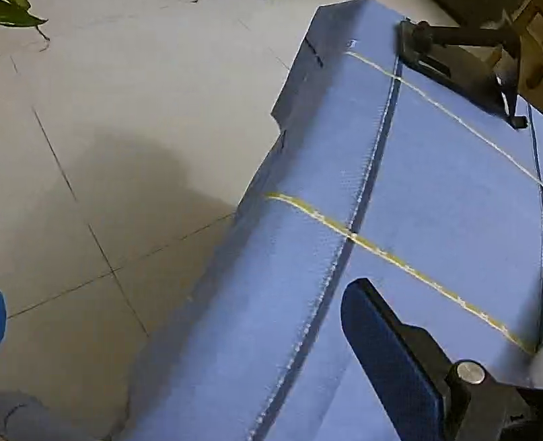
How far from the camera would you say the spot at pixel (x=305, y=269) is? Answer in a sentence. The depth at the spot at pixel (x=305, y=269) is 20.1 centimetres.
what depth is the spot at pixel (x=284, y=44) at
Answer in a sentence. From the viewpoint of this photo, the spot at pixel (x=284, y=44) is 101.5 centimetres away.
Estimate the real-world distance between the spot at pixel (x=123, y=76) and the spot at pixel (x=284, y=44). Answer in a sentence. Measured in 3D, the distance from the spot at pixel (x=123, y=76) to the spot at pixel (x=284, y=44) is 44.0 centimetres.
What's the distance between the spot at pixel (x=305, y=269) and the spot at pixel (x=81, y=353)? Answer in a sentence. The vector from the spot at pixel (x=305, y=269) to the spot at pixel (x=81, y=353) has a length of 49.8 centimetres.
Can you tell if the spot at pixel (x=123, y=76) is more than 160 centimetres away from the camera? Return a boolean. False
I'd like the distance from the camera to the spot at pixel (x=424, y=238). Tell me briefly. The spot at pixel (x=424, y=238) sits 23.5 centimetres from the camera.
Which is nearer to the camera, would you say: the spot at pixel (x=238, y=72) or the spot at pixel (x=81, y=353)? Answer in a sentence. Comparing how far the spot at pixel (x=238, y=72) and the spot at pixel (x=81, y=353) are from the camera, the nearer is the spot at pixel (x=81, y=353).
